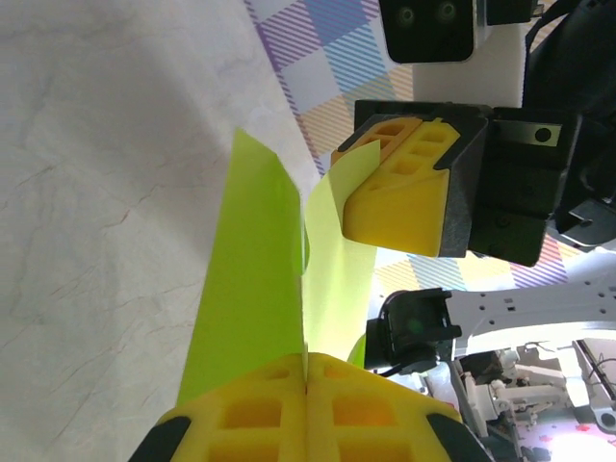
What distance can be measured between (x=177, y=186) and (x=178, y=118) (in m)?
0.073

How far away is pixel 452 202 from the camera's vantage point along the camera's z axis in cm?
13.8

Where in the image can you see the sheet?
(252, 290)

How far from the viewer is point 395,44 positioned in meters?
0.175

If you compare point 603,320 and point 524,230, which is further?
point 603,320

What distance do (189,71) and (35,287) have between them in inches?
11.01

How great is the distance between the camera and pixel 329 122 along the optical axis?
72.1cm

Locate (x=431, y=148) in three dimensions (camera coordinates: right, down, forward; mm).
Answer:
(50, -32, 145)

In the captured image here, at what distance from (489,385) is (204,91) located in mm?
1328

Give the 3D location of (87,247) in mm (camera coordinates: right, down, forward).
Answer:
(-130, 9, 226)

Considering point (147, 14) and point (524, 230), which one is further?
point (147, 14)

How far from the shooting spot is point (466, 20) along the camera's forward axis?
15.4 cm

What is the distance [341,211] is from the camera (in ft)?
0.442

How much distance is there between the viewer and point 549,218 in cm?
16.5

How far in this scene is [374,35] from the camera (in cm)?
64.8

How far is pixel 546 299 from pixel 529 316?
1.08 inches

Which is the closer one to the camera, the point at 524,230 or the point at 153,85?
the point at 524,230

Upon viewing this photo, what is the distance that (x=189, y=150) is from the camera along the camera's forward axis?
0.348 meters
